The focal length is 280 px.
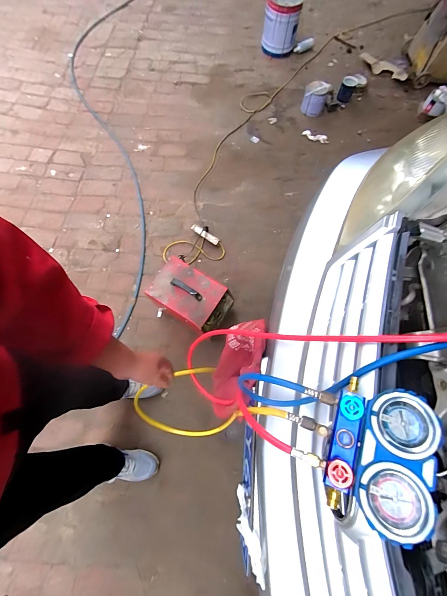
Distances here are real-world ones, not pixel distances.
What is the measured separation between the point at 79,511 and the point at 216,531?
22.69 inches

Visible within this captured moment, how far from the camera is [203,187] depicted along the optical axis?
66.72 inches

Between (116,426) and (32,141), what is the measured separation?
1.839 m

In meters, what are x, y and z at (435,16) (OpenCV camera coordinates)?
(1.455, -1.942, 1.729)

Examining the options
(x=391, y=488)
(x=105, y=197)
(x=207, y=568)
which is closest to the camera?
(x=391, y=488)

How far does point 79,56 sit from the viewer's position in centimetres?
204.0

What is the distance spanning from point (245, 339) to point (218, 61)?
2443mm

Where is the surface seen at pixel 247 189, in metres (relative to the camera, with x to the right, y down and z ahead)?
(0.155, -0.693, 1.694)

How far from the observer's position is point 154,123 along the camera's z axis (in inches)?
71.58

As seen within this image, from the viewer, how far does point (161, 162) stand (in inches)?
68.40

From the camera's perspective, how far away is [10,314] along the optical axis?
14.25 inches

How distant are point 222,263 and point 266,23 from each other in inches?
74.17

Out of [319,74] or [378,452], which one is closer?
[378,452]

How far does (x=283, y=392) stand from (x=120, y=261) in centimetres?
125.8

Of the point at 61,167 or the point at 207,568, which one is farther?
the point at 61,167

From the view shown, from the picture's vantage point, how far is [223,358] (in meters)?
0.862

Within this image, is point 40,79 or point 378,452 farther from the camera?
point 40,79

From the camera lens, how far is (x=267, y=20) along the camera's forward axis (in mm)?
1872

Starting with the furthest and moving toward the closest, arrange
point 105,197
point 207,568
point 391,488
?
point 105,197
point 207,568
point 391,488

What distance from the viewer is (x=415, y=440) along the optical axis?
0.359 meters

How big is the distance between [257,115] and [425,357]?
2.017 metres

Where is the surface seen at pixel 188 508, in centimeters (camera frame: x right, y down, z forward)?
(-14.1, 86.2, 120.8)

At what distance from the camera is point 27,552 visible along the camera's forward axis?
46.30 inches
